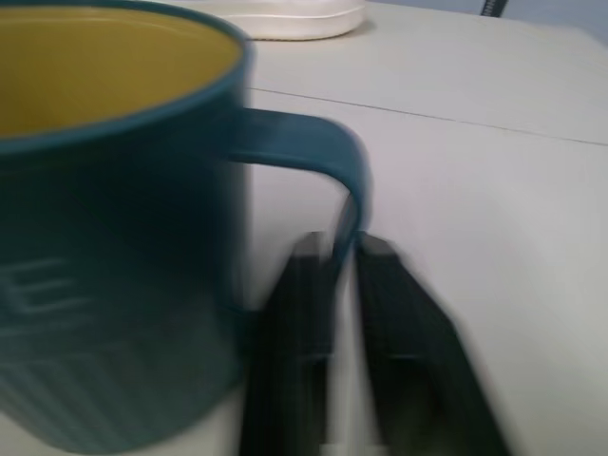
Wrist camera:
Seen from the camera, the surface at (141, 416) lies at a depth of 8.6 centimetres.
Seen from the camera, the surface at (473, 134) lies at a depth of 25.5 centimetres.
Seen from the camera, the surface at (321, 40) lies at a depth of 39.1 centimetres.
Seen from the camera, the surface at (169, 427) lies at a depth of 9.5 centimetres.
